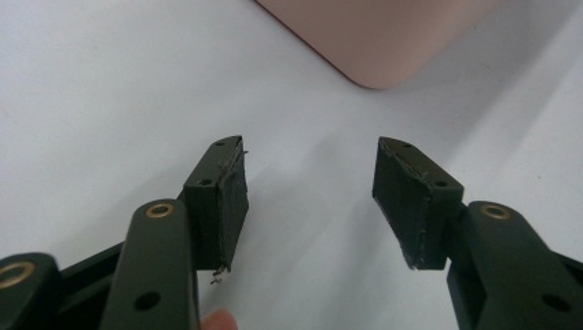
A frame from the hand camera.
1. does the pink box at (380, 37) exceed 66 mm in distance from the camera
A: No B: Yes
B: Yes
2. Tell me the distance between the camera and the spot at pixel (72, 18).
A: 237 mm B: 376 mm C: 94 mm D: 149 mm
D: 149 mm
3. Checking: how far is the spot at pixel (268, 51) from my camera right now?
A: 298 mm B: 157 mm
B: 157 mm
